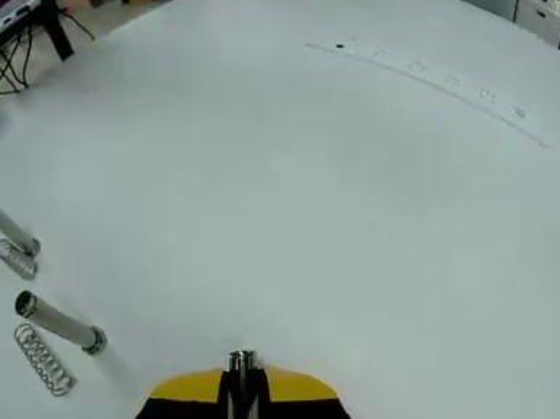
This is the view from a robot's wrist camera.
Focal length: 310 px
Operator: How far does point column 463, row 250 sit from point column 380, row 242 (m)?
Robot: about 0.056 m
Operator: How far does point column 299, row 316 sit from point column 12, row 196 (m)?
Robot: about 0.290 m
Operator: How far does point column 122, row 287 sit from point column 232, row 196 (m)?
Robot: about 0.090 m
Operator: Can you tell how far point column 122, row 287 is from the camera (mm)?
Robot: about 159 mm
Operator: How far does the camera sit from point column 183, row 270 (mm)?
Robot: about 165 mm
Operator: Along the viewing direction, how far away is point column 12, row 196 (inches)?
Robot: about 8.7 in
